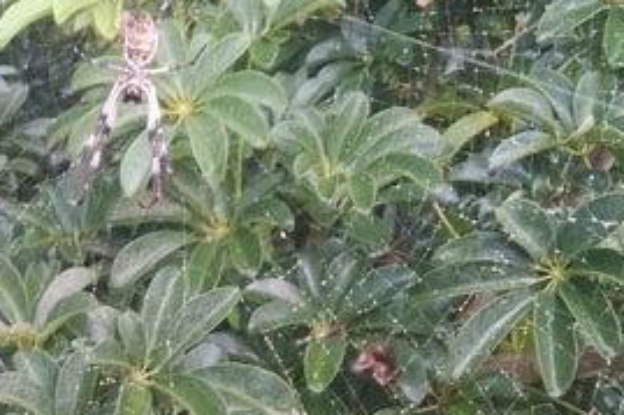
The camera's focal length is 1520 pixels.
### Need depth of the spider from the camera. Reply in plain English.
From the lens, the spider is about 0.634 meters away.

